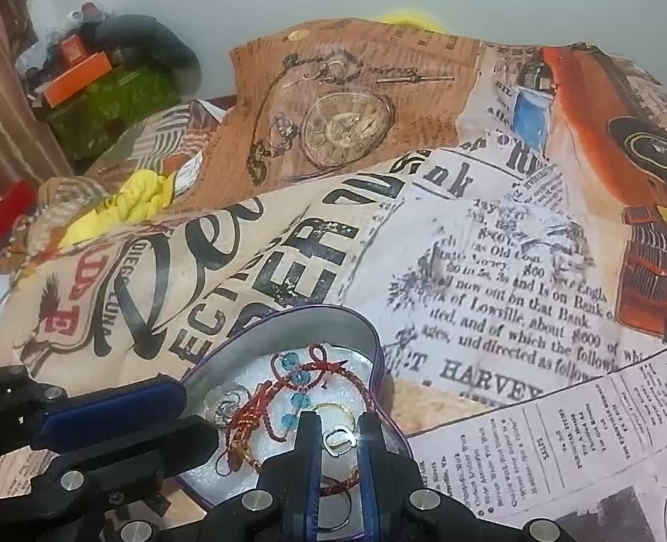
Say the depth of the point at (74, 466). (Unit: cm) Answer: 7.8
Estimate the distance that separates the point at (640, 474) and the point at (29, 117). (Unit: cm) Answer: 202.3
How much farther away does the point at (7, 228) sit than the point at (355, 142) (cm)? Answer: 36.3
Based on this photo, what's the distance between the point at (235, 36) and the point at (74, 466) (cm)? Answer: 162.3
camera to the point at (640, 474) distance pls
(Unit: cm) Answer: 10.5
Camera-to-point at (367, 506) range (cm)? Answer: 7.4
